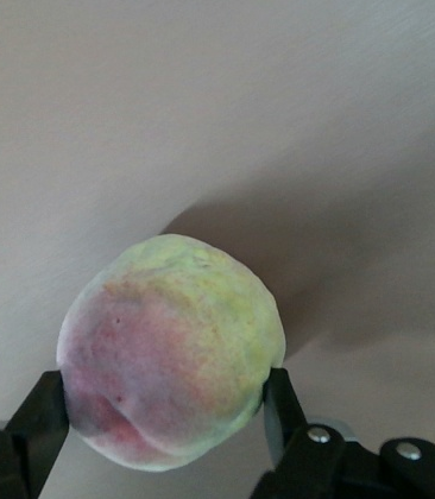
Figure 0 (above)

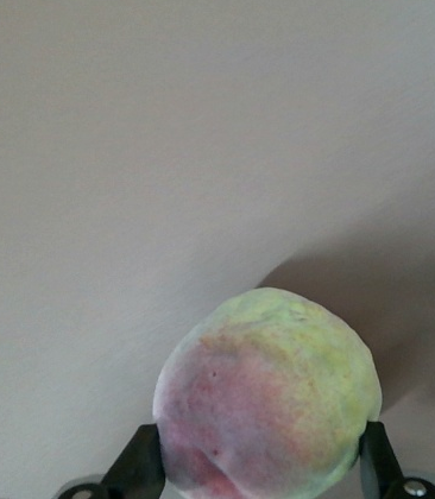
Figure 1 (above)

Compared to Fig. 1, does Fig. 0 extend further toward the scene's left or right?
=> Right.
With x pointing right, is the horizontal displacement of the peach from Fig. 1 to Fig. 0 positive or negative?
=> Negative.
